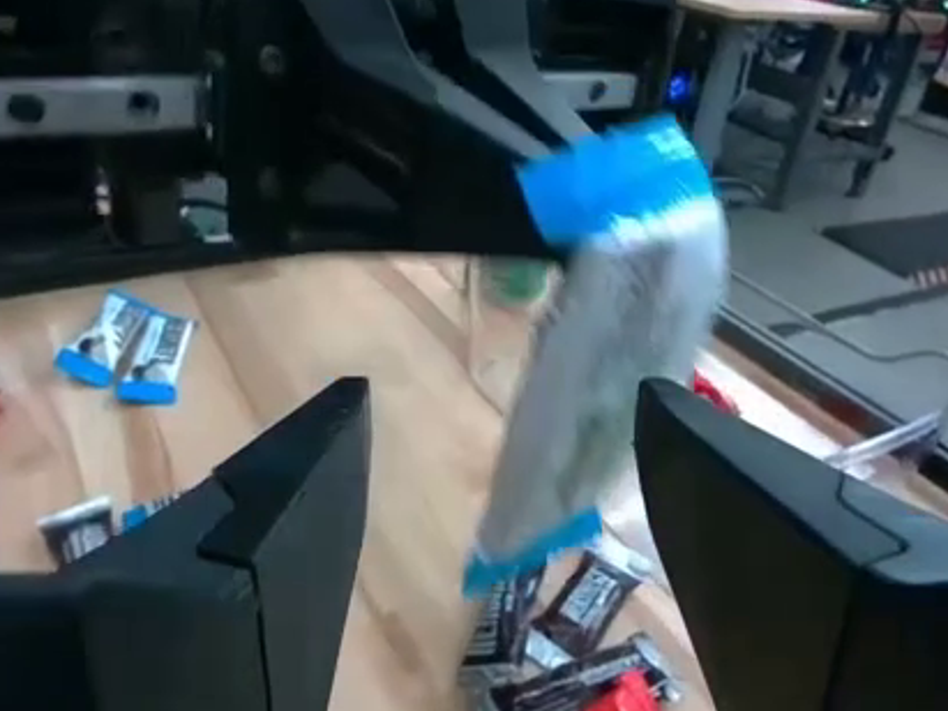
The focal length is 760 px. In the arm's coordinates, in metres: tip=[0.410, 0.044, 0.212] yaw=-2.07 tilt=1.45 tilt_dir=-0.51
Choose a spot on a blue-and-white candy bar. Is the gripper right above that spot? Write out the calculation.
Blue-and-white candy bar: at (614, 333)
Where the gripper would land: below the image
Offset right in the image ≈ 0.015 m
Offset up in the image ≈ 0.016 m
Image right, in the arm's axes = (cos(yaw), sin(yaw)) = (cos(-2.07), sin(-2.07)) = (-0.479, -0.878)
Image up, in the arm's axes = (-sin(yaw), cos(yaw)) = (0.878, -0.479)
Move = offset right × image right + offset up × image up = 0.015 × (-0.479, -0.878) + 0.016 × (0.878, -0.479) = (0.007, -0.021) m
Goal = tip + move = (0.410, 0.044) + (0.007, -0.021) = (0.417, 0.023) m
Length of the move = √(0.007² + (-0.021)²) = 0.022 m
Lined up (within 0.02 m)? 0.022 ≥ 0.02, so no
